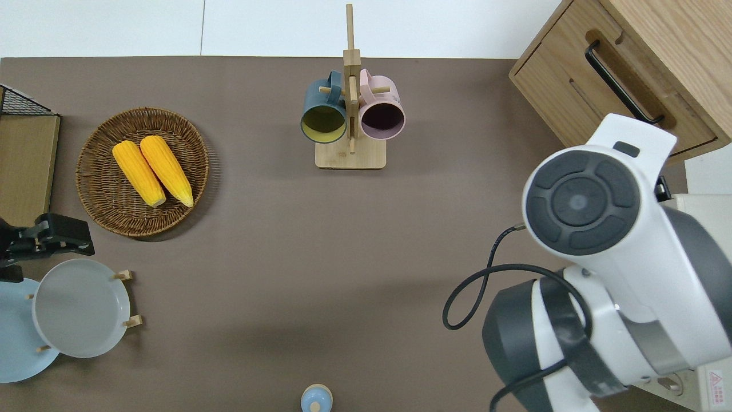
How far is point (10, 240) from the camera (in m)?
0.41
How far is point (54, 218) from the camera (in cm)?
43.6
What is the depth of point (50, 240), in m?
0.44
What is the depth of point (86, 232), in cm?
47.9
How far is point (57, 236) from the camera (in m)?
0.43
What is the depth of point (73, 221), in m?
0.46
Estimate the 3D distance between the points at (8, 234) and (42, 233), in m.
0.03
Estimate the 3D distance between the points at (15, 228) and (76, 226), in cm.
5.8
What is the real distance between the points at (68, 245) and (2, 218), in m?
0.07
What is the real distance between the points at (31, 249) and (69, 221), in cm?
4.7
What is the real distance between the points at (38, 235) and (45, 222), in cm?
1.8
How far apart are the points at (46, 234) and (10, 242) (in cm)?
3.0
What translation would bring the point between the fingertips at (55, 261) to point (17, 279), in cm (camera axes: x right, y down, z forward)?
-3.6, 2.1, -1.5
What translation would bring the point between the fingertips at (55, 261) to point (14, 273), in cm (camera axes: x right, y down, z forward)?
-3.9, 1.4, -1.6
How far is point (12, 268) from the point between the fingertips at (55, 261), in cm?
4.5
